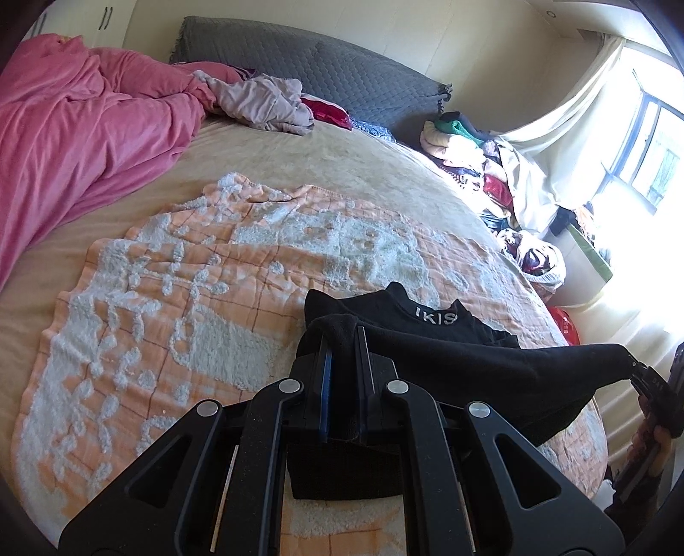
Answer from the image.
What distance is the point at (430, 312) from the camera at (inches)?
15.0 inches or so.
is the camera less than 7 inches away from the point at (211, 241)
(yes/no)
no
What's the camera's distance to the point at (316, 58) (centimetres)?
Somewhere near 140.8 centimetres.
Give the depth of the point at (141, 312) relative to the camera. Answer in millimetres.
It's about 213 millimetres away.
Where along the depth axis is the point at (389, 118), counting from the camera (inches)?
It's roughly 67.1 inches from the lens.
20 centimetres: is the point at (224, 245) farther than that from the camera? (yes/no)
yes
